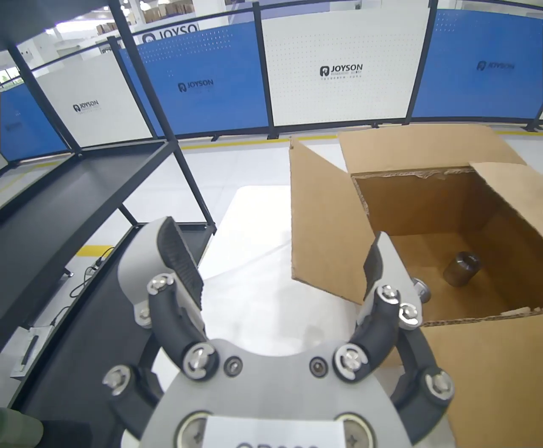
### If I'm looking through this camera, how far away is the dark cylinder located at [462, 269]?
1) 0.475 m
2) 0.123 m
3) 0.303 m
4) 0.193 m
3) 0.303 m

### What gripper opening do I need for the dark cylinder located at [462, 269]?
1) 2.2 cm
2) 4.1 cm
2) 4.1 cm

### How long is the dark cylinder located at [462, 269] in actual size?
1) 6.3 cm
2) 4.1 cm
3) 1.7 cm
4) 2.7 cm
1) 6.3 cm

